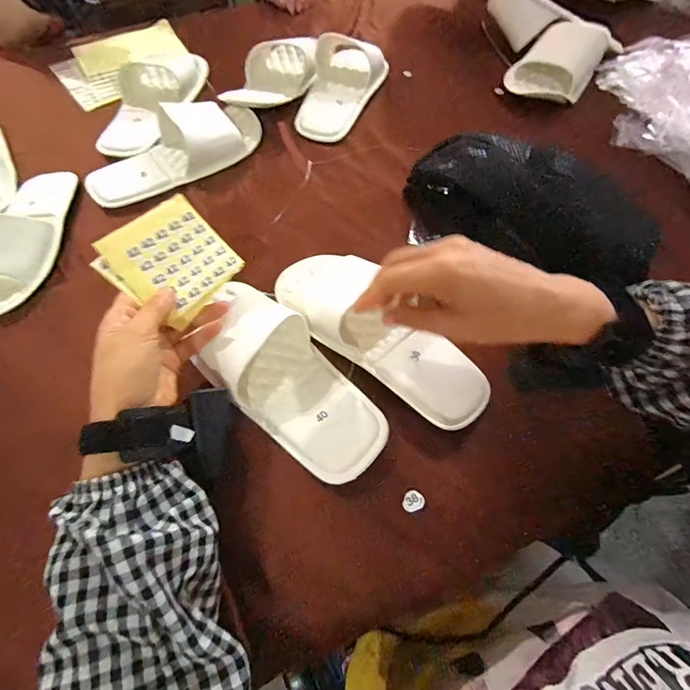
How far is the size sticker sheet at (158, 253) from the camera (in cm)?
31.8
